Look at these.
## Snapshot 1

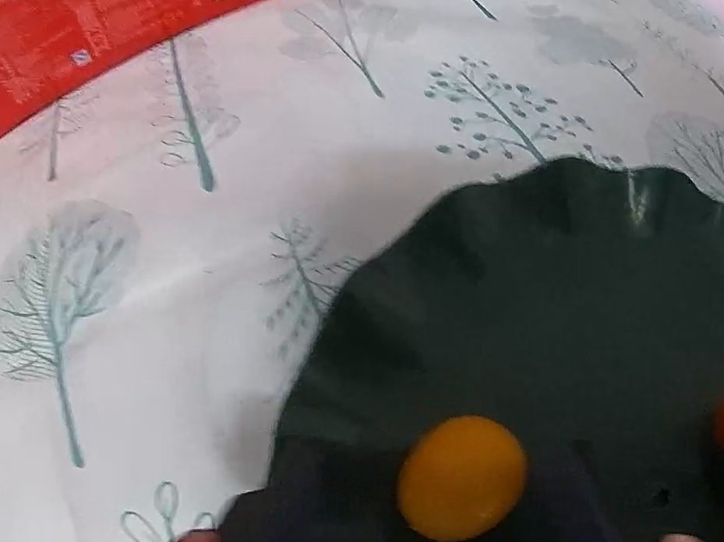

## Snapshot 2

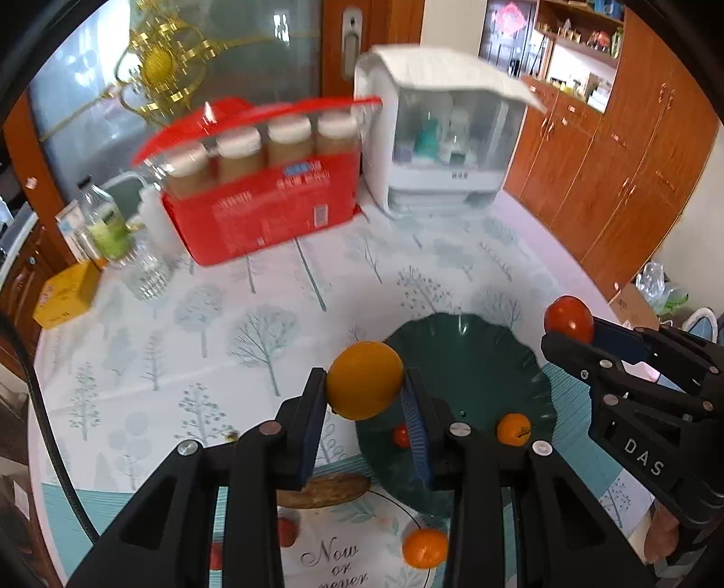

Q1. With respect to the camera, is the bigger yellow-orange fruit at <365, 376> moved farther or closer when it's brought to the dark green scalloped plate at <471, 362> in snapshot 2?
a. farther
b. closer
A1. a. farther

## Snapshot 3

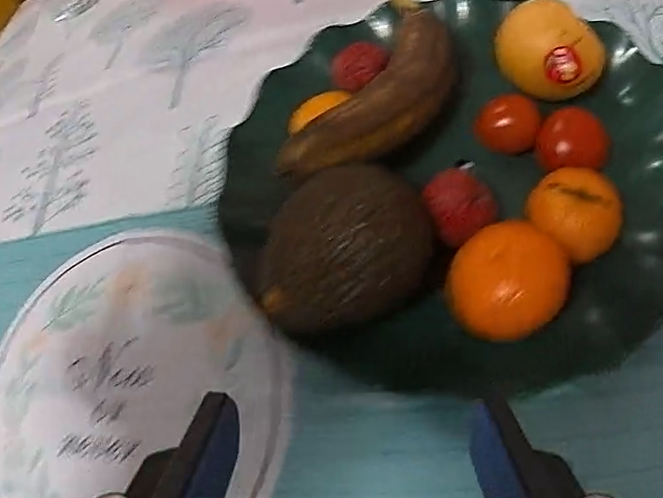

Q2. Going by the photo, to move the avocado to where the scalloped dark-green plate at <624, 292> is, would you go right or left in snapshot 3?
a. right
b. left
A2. a. right

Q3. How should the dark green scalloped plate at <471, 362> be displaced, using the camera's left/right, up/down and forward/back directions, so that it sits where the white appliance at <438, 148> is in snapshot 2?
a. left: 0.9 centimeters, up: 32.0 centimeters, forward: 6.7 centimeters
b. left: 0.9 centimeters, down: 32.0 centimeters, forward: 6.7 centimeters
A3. a. left: 0.9 centimeters, up: 32.0 centimeters, forward: 6.7 centimeters

